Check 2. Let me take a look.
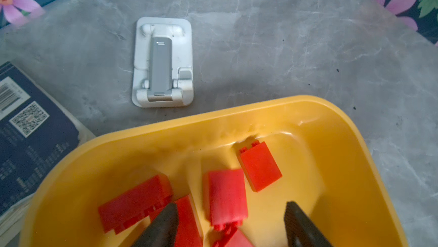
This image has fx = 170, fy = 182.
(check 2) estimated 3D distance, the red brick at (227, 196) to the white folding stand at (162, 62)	14.4 centimeters
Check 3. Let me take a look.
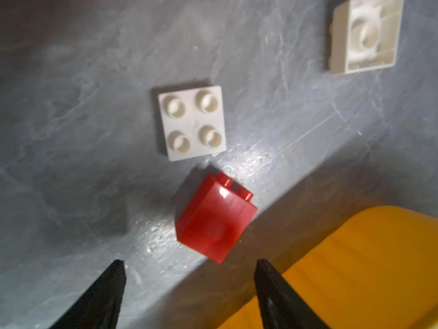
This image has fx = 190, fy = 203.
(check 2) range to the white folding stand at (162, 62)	18.5 centimeters
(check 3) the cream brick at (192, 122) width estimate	3.2 centimeters
